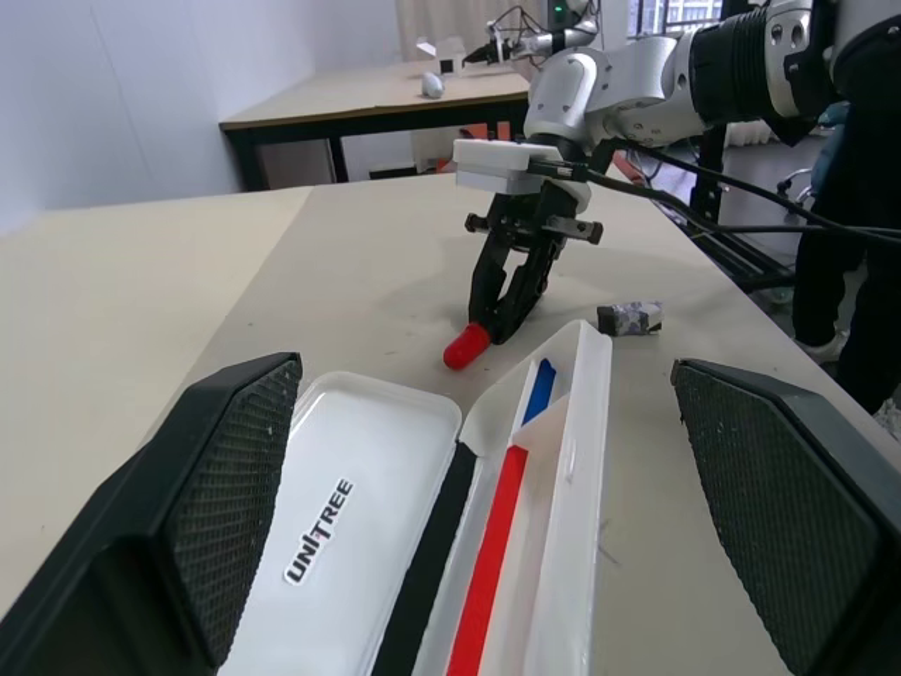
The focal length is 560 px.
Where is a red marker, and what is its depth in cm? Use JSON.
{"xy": [473, 341], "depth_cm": 35.3}
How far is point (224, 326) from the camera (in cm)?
41.9
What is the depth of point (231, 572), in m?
0.070
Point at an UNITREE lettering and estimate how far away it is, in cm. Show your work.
Pixel: (320, 534)
Endpoints: (286, 581), (353, 483)
Size in the image = √((353 - 286)² + (581 - 483)²) = 119 px
Real size ≈ 5.3 cm
Depth = focal length × real size / size in the image = 560 × 5.3 / 119 = 24.9 cm
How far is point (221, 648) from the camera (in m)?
0.068
